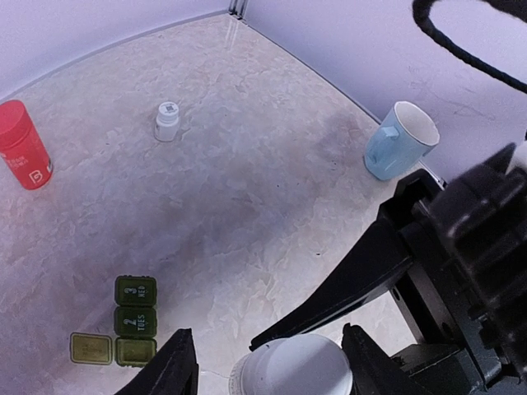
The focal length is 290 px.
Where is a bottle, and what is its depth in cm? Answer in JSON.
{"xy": [167, 121], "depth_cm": 33.9}
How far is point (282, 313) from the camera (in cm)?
30.0
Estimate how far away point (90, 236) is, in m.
0.283
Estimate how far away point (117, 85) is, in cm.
39.8
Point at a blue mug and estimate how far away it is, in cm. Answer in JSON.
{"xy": [407, 135], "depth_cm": 34.1}
